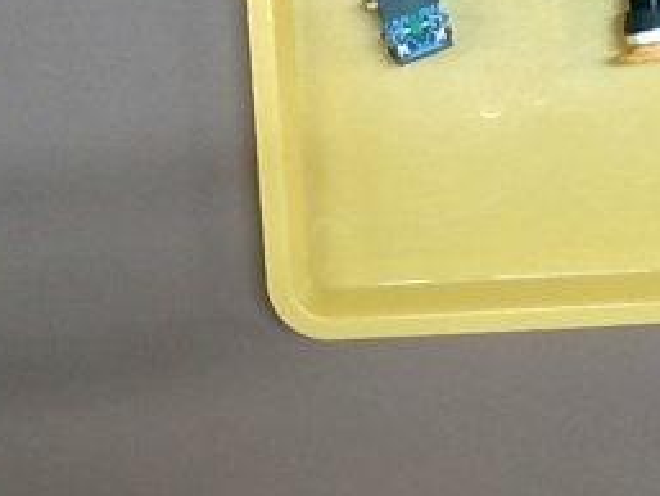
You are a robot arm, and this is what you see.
please estimate depth for the spot at pixel [188, 188]
Answer in a sentence.
Answer:
The spot at pixel [188, 188] lies at roughly 600 millimeters from the camera.
Camera-to-spot at pixel [383, 366] range? Answer in a sentence.
Answer:
The distance between the lens and the spot at pixel [383, 366] is 629 millimeters.
Compute the norm of the vector from the spot at pixel [183, 217] to the spot at pixel [96, 163]. Answer in a sentence.
Answer:
Going straight from the spot at pixel [183, 217] to the spot at pixel [96, 163] covers 61 millimeters.
Find the distance between the spot at pixel [383, 366] and the spot at pixel [188, 188]. Answer in a sentence.
Answer:
A straight line from the spot at pixel [383, 366] to the spot at pixel [188, 188] would be 165 millimeters long.
Taking depth into account, what's the distance between the spot at pixel [294, 469] and the spot at pixel [288, 358]? Answer in a sentence.
Answer:
Measured point to point, the spot at pixel [294, 469] and the spot at pixel [288, 358] are 77 millimeters apart.
